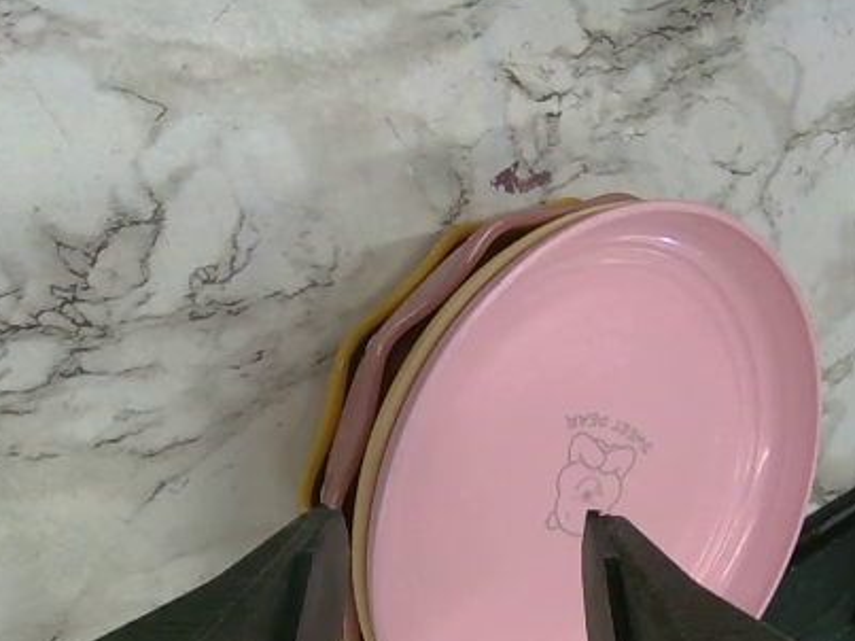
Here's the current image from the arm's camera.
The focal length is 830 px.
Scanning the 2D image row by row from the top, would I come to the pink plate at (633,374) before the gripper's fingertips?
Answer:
yes
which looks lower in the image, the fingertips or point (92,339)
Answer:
the fingertips
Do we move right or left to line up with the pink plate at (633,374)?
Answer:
right
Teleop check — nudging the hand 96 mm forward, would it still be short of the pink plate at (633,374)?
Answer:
yes
